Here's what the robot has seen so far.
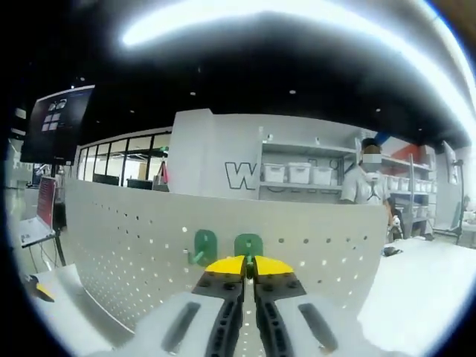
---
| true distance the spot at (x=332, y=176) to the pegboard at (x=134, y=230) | 2821 mm |
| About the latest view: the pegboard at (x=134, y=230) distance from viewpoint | 167 mm |
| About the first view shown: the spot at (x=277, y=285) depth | 66 mm |
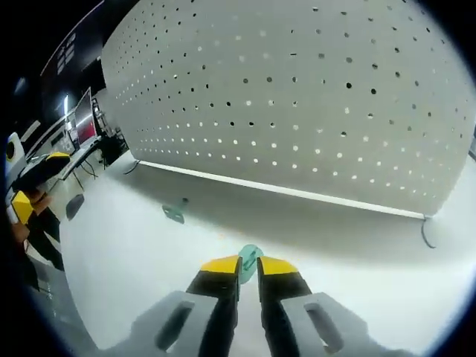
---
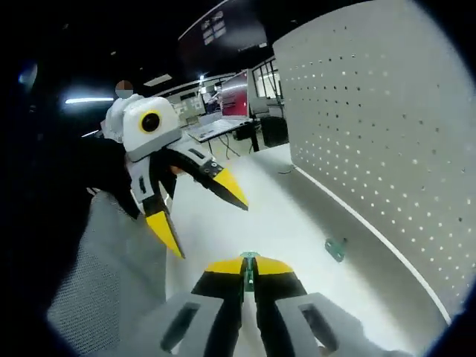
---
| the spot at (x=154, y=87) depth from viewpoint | 4196 mm |
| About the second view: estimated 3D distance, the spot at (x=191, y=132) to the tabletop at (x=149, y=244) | 177 mm |
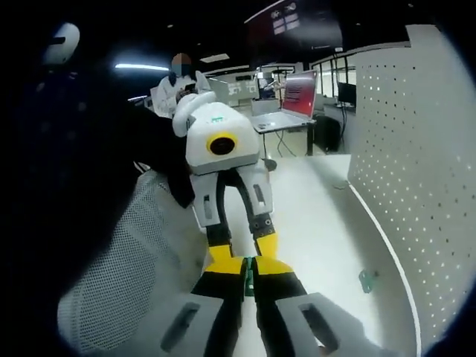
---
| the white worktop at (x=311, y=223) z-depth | 314 mm |
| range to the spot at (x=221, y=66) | 4716 mm |
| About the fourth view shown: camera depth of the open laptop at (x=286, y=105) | 823 mm |
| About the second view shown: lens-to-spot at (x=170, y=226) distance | 201 mm |
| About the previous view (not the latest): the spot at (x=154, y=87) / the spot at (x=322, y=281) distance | 6402 mm |
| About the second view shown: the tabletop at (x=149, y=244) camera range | 178 mm |
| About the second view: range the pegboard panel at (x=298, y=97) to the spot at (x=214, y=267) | 157 mm |
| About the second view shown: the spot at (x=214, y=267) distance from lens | 81 mm |
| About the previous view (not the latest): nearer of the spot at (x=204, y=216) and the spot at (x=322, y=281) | the spot at (x=322, y=281) |
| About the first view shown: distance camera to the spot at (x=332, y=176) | 2457 mm |
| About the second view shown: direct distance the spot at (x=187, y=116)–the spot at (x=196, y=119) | 17 mm |
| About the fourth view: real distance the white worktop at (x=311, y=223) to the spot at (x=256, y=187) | 212 mm |
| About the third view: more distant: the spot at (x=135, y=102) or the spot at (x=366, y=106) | the spot at (x=366, y=106) |
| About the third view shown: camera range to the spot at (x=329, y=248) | 208 mm |
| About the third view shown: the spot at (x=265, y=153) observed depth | 602 mm |
